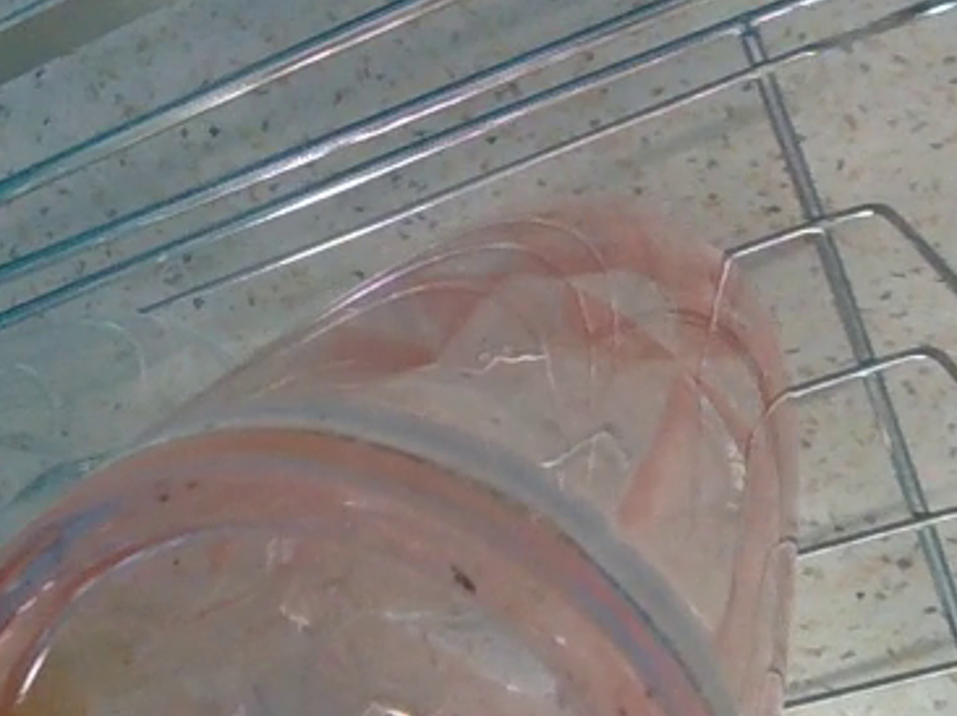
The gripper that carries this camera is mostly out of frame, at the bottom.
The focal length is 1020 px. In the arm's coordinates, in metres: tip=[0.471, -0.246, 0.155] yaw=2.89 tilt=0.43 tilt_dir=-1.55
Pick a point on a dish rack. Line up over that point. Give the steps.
Dish rack: pixel (618, 71)
Spot straight below the gripper: (621, 430)
Error right in the image ≈ -0.001 m
Error up in the image ≈ 0.079 m
Image right, in the arm's axes = (cos(yaw), sin(yaw)) = (cos(2.89), sin(2.89)) = (-0.969, 0.249)
Image up, in the arm's axes = (-sin(yaw), cos(yaw)) = (-0.249, -0.969)
Move = error right × image right + error up × image up = -0.001 × (-0.969, 0.249) + 0.079 × (-0.249, -0.969) = (-0.019, -0.077) m
Target = tip + move = (0.471, -0.246) + (-0.019, -0.077) = (0.452, -0.323) m
Distance to move = √((-0.019)² + (-0.077)²) = 0.079 m
Already lined up (within 0.02 m)? 0.079 ≥ 0.02, so no
